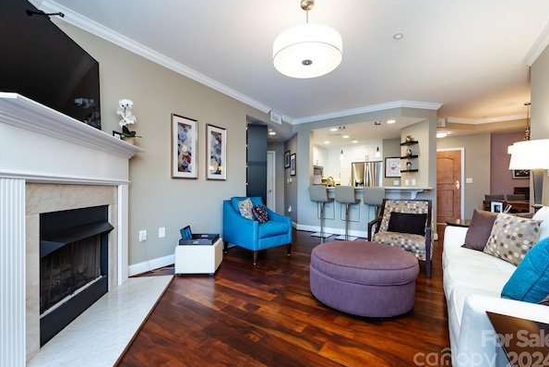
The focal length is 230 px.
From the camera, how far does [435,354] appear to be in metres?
1.32

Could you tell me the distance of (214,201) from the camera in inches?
137

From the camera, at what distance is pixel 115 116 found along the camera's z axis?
8.05 ft

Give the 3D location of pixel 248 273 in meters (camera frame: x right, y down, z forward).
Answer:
(-0.29, 1.03, 2.65)

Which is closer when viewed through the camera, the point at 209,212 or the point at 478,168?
the point at 209,212

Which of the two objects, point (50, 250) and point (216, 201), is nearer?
point (50, 250)

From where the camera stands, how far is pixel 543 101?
2.41 m

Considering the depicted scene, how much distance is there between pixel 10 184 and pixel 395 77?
3873 mm

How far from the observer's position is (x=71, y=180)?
1.65m

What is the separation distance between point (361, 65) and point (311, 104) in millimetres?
1499

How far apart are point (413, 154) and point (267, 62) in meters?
3.43

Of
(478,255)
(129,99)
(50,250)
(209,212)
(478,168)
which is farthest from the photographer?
(478,168)

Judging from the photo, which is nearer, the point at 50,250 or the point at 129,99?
the point at 50,250

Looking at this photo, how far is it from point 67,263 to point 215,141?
2195mm

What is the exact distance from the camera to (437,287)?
2.23m

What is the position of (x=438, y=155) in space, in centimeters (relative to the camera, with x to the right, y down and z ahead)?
(446, -75, 616)

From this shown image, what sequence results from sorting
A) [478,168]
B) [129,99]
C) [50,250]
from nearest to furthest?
[50,250] < [129,99] < [478,168]

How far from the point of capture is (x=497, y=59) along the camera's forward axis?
2.72m

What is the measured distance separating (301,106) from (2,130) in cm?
393

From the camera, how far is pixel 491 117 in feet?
16.4

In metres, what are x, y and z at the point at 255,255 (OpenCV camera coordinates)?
(-0.24, 0.91, 2.91)

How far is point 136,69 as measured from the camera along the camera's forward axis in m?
2.63

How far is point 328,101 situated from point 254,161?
67.4 inches
